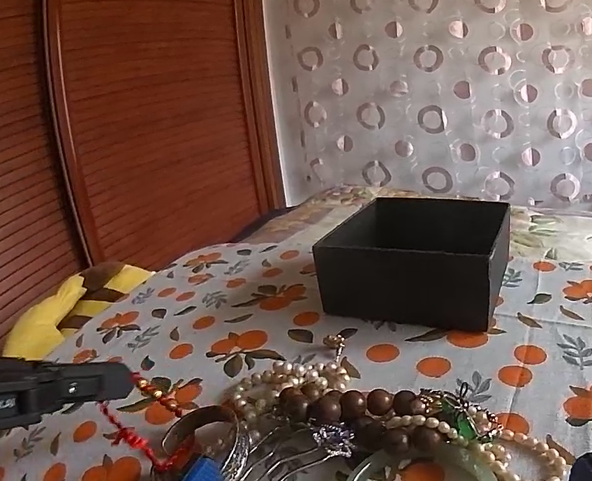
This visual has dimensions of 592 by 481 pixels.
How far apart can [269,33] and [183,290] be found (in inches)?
88.84

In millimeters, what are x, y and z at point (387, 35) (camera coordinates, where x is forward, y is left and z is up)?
(2004, -399, 1073)

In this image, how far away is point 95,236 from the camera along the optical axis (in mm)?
939

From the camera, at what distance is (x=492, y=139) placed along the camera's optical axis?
1924 mm

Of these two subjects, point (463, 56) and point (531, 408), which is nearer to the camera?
point (531, 408)

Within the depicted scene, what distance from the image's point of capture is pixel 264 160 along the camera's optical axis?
1.52 m

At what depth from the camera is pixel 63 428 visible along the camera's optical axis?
256 mm

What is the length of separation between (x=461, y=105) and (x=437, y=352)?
6.491 feet

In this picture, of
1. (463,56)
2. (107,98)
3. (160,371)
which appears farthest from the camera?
(463,56)

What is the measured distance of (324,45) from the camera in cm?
218.6

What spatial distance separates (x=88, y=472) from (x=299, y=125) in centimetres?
234.6

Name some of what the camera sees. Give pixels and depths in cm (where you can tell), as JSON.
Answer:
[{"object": "red beaded string", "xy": [147, 418]}, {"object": "open black box", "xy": [415, 270], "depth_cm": 27.2}]

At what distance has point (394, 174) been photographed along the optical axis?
2249 millimetres

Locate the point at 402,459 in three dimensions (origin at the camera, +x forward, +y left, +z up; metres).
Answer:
(0.180, -0.048, -0.103)

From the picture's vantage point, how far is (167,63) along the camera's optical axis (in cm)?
110.1

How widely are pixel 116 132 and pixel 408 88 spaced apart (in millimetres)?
1538

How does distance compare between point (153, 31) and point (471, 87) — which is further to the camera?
point (471, 87)

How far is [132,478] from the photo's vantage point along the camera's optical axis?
203mm
